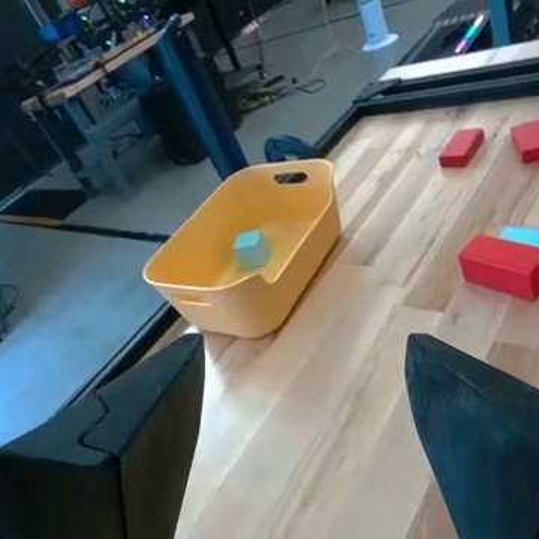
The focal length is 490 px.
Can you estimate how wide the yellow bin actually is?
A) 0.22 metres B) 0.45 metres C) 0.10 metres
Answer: A)
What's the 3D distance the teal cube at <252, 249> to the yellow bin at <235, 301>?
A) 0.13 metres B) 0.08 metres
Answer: A)
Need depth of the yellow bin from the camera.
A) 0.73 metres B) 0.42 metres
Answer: B)
